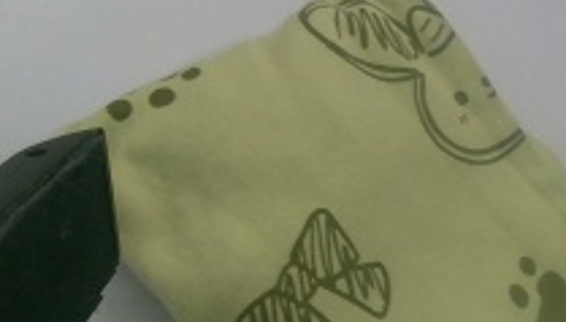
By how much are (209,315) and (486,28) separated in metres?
0.25

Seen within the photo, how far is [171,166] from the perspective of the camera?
0.16 metres

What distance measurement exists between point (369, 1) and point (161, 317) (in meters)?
0.12

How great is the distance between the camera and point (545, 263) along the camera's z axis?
17.9 cm

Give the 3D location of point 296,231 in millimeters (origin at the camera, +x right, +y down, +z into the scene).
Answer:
(4, 18, 153)

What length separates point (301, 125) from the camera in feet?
0.55

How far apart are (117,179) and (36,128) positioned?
65 mm

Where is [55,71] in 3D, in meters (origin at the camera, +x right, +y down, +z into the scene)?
(-0.083, -0.033, 0.225)

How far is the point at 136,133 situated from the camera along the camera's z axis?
0.16 meters

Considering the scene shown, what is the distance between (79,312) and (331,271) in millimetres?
81

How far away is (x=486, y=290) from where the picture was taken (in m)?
0.17

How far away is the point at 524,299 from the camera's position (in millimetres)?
171

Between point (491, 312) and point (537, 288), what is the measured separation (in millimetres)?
22

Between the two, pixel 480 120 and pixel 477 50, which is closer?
pixel 480 120

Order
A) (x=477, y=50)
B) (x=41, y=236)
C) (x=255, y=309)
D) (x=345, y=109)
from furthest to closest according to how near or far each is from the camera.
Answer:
(x=477, y=50) > (x=345, y=109) > (x=255, y=309) > (x=41, y=236)

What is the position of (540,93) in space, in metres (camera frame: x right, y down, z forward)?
(0.136, -0.035, 0.297)

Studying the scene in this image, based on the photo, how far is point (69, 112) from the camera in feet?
0.70

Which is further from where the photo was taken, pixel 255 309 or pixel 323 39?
pixel 323 39

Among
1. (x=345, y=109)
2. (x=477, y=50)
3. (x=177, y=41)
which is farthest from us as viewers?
(x=477, y=50)

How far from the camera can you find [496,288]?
16.9cm

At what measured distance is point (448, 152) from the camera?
0.18 meters

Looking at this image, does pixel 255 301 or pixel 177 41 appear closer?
pixel 255 301
